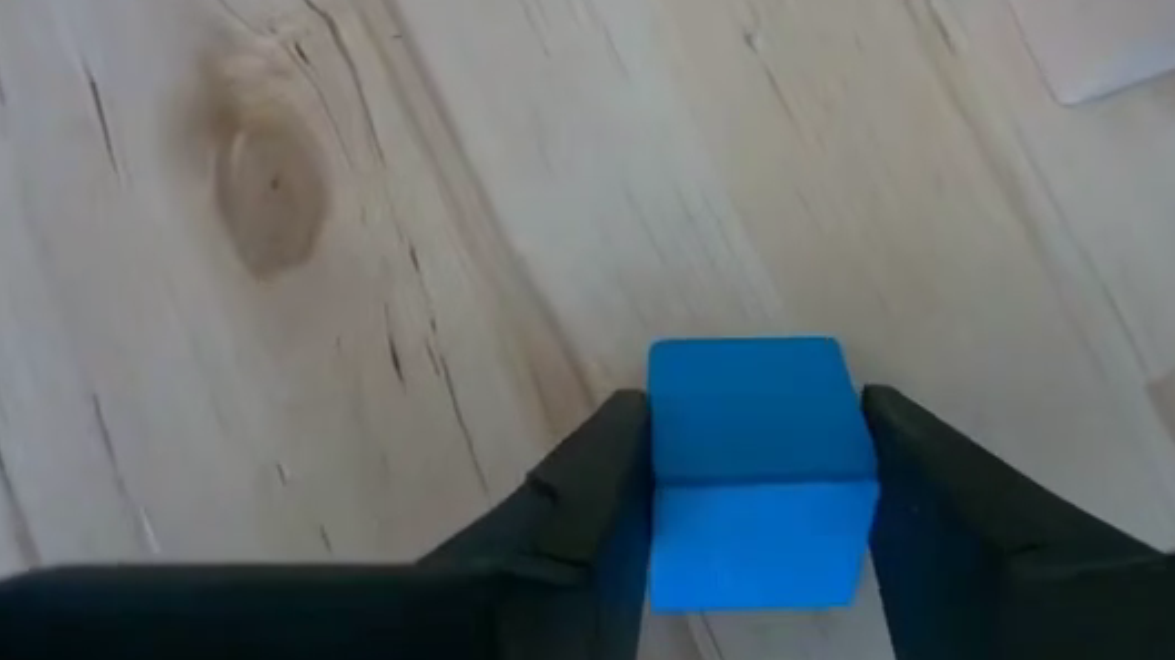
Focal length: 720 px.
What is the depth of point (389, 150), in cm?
11.6
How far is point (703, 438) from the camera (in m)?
0.094
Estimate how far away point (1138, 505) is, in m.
0.120
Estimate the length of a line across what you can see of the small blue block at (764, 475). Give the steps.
Actual size ≈ 3.8 cm
Edge pixels: (764, 338), (764, 610)
Apparent size = 610 - 338 = 272 px
